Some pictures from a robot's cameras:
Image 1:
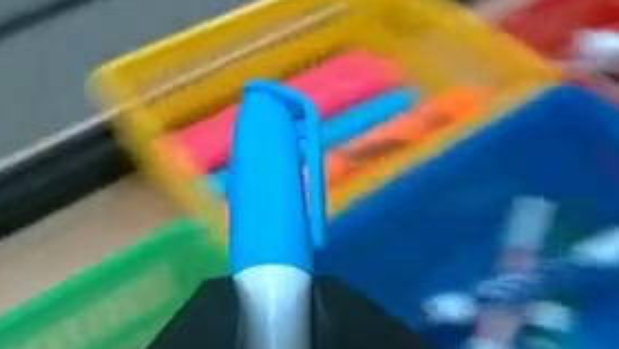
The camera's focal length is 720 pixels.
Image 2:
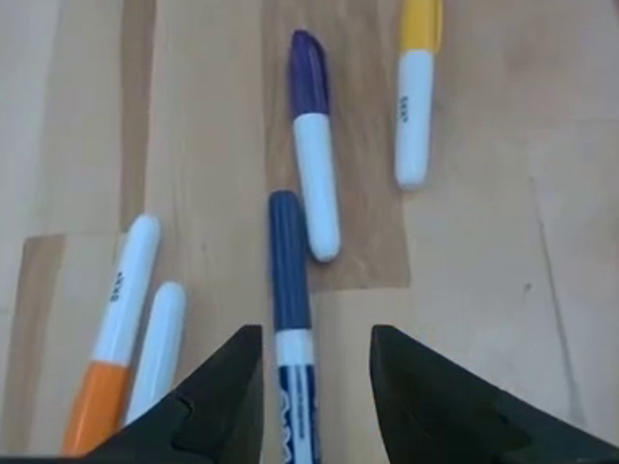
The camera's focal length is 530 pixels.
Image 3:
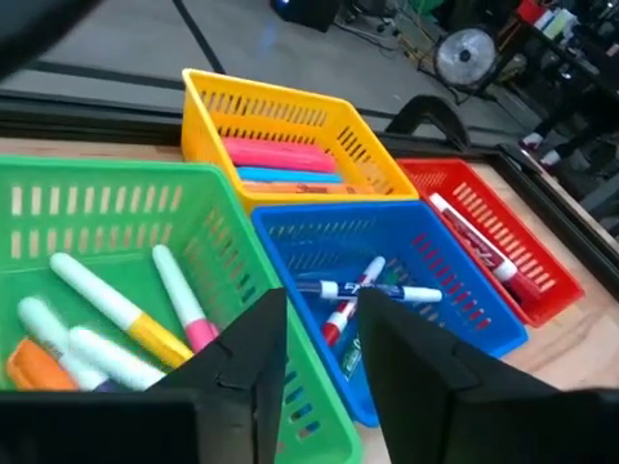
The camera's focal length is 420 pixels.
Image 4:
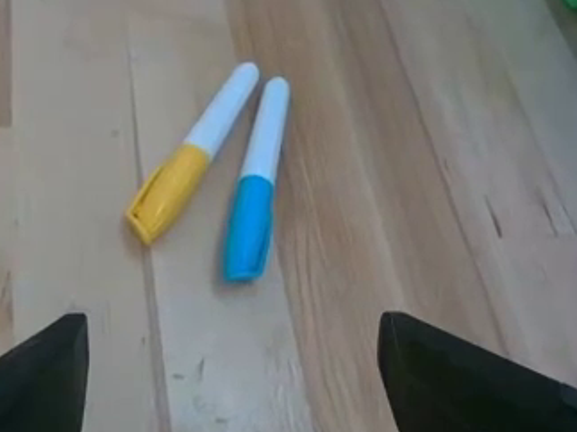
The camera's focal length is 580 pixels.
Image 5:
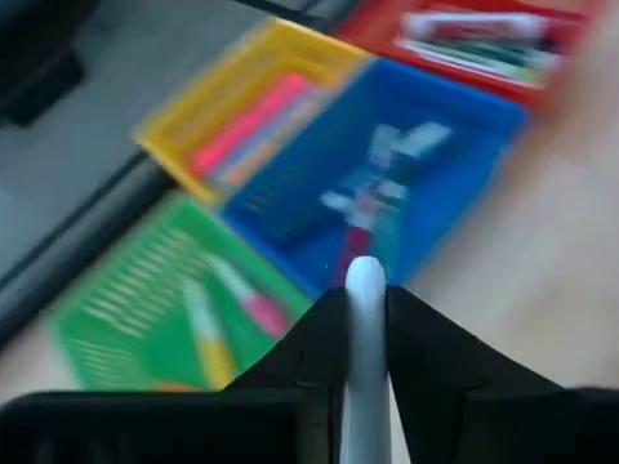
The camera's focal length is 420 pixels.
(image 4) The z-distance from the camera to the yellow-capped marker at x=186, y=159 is 7.6 inches.
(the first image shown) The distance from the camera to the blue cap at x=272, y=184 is 4.6 inches.
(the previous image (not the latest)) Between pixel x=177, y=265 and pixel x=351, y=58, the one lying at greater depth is pixel x=351, y=58.
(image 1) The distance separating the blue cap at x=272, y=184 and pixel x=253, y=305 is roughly 0.9 inches.
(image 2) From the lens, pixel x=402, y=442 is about 3.4 inches away.
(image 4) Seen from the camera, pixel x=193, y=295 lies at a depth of 7.2 inches.
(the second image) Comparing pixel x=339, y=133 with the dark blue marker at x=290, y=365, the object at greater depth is pixel x=339, y=133.
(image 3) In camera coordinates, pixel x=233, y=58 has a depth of 92.0 inches.
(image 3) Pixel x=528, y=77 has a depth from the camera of 159.8 inches.
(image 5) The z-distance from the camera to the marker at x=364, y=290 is 3.7 inches.
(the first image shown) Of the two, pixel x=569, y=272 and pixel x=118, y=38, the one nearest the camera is pixel x=569, y=272.
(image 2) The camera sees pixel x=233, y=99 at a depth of 7.9 inches.
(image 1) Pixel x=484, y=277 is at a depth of 11.5 inches.
